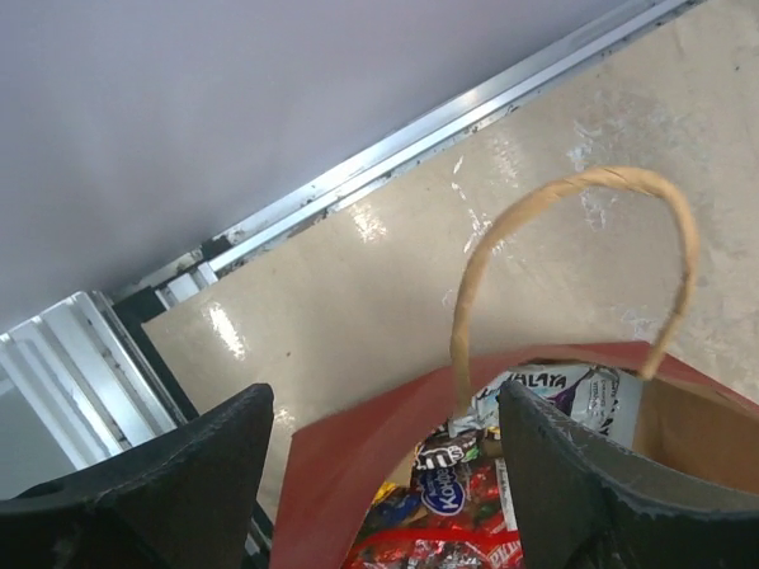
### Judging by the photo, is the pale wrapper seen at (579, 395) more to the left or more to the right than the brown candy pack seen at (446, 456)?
right

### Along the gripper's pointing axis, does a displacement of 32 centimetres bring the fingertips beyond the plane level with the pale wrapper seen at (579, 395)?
yes

